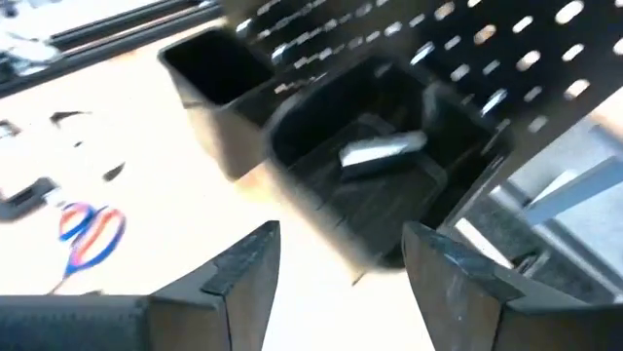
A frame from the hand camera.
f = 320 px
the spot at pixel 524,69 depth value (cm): 16.0
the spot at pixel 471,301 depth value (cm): 6.7
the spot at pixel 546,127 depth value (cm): 16.7
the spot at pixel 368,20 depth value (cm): 20.9
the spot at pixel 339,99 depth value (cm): 19.2
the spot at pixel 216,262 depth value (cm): 7.1
